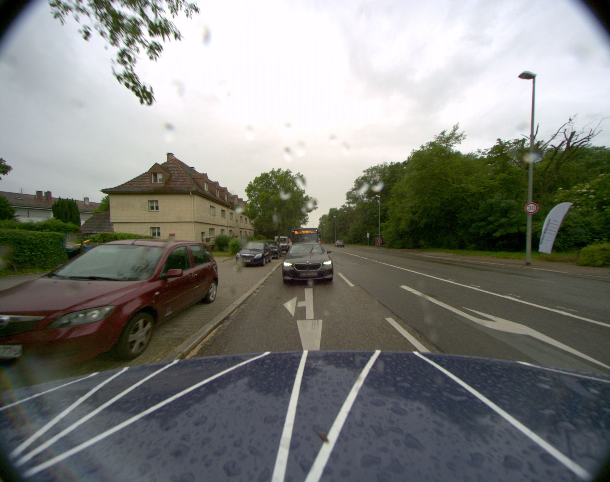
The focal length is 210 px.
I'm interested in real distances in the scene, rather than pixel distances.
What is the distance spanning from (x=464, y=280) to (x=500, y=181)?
60.9ft

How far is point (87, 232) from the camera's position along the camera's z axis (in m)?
23.2

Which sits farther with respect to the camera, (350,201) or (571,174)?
(350,201)

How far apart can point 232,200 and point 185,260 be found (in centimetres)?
3266

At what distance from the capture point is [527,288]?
6.90 metres

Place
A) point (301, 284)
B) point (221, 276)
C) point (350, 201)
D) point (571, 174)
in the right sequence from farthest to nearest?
point (350, 201), point (571, 174), point (221, 276), point (301, 284)

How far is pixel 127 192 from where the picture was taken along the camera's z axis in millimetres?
20387

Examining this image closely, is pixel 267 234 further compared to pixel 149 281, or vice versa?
pixel 267 234

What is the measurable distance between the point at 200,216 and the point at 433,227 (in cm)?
2788

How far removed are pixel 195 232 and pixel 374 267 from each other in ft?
58.1

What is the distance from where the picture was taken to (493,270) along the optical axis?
11338 mm

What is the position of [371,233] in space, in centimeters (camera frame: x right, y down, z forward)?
(1678, -264, 5504)

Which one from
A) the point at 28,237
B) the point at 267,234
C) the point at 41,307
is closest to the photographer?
the point at 41,307

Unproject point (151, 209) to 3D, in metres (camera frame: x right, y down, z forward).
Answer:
(-15.57, -3.38, 21.63)

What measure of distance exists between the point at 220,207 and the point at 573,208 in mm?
32832

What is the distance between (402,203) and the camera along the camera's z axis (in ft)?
115

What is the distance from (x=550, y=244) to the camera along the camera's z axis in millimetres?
13641

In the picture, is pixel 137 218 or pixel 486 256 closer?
pixel 486 256

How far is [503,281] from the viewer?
800 cm

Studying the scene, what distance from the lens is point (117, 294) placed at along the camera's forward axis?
279 cm

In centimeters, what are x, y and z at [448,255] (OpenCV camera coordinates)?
(1396, 118, 2101)

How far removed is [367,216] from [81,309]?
6357 centimetres

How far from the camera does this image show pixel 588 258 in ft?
35.9
